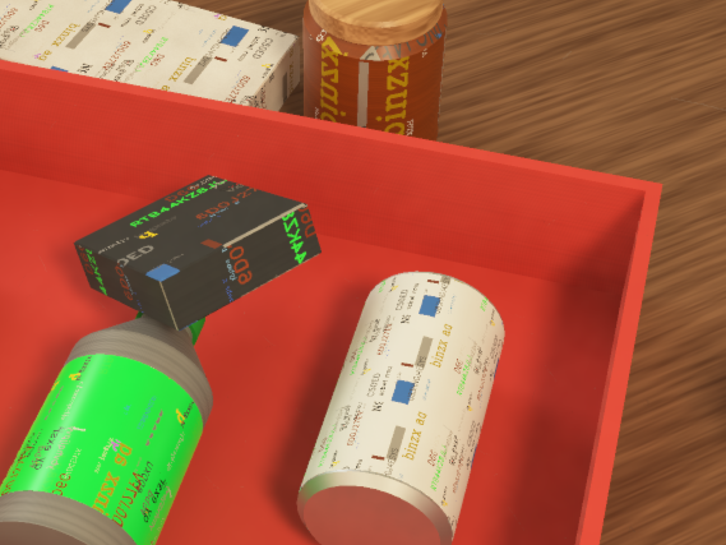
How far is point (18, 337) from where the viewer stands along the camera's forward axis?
2.352ft

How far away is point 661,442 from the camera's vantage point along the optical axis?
0.688 meters

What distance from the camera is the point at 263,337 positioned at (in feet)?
2.367

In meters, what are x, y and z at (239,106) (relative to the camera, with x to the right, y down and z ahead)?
(-0.061, -0.082, 0.730)

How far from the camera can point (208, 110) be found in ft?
2.393

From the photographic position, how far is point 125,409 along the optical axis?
23.84 inches

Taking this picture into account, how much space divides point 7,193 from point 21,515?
0.264m

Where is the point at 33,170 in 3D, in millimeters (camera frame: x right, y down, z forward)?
(-177, -55, 793)

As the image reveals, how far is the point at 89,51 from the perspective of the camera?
82.2 centimetres

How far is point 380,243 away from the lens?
76.5 centimetres

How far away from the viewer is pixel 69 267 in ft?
2.462

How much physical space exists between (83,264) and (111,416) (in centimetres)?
11.3

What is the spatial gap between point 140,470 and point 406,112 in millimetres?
265
